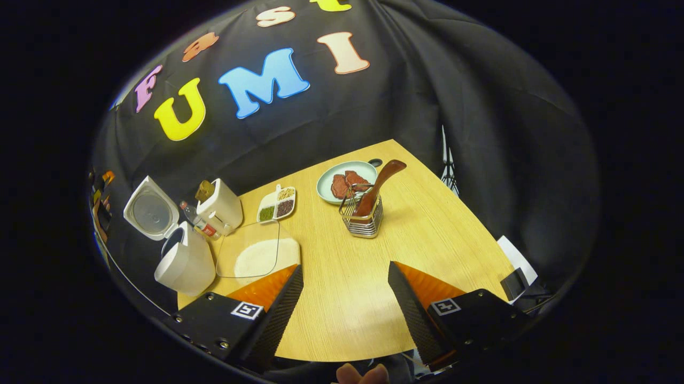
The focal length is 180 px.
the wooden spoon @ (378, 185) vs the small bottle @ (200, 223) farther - The small bottle.
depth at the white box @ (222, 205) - 49.7 centimeters.
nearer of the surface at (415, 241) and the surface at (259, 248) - The surface at (415, 241).
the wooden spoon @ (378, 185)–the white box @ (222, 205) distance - 53.2 centimeters.
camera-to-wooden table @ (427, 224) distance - 35.2 centimeters.
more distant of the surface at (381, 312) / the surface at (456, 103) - The surface at (456, 103).
